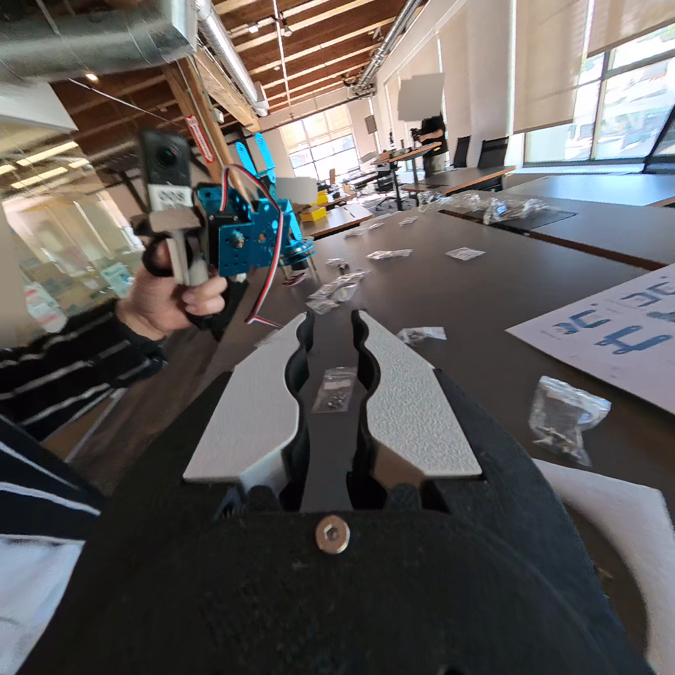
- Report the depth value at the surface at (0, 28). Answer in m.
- Around 2.10 m.
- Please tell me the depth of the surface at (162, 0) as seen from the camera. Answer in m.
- Around 2.14 m.
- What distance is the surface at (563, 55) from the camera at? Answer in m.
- Around 3.34 m.
